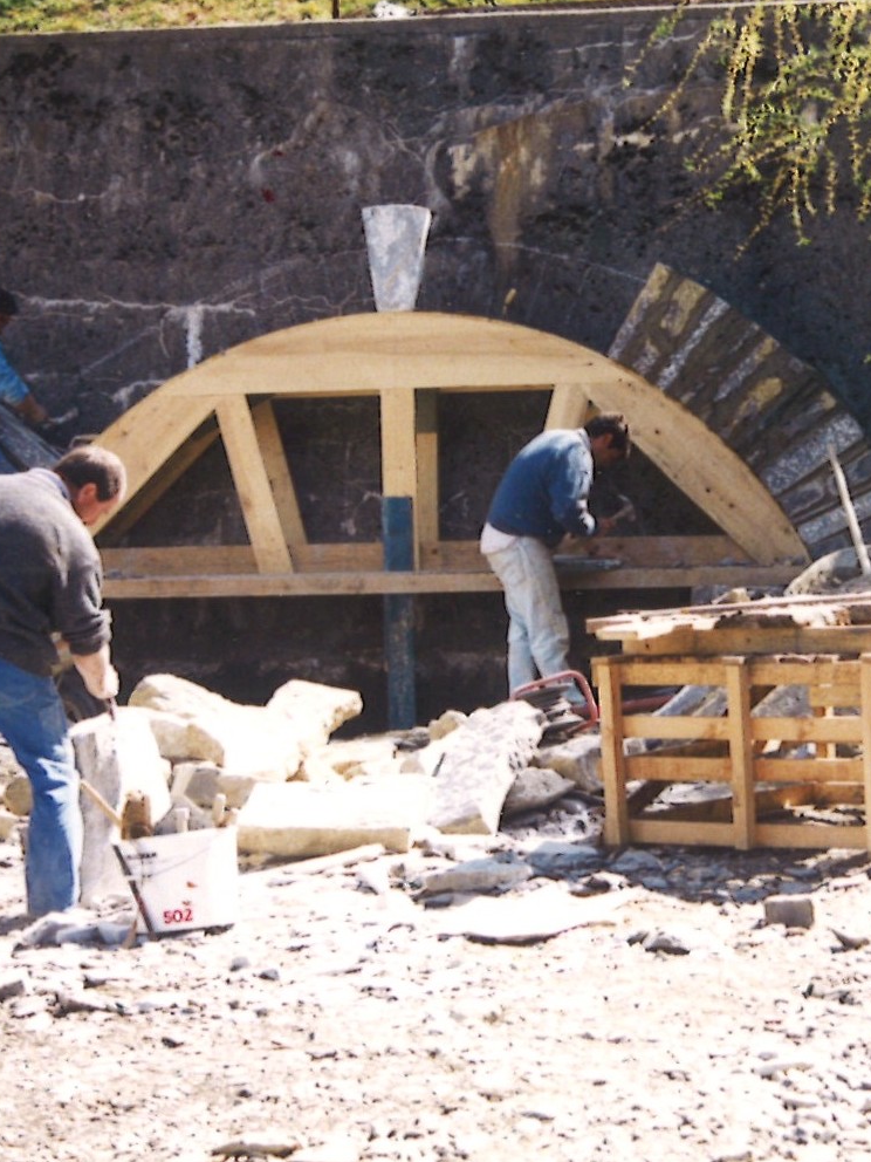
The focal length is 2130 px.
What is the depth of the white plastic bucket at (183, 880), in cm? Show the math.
Edge pixels: (113, 847), (237, 847)
Physical span ≈ 32.3 cm
Span in the image = 237 − 113 = 124 px
Depth = focal length × physical span ÷ span in the image = 2130 × 32.3 ÷ 124 = 554.8 cm
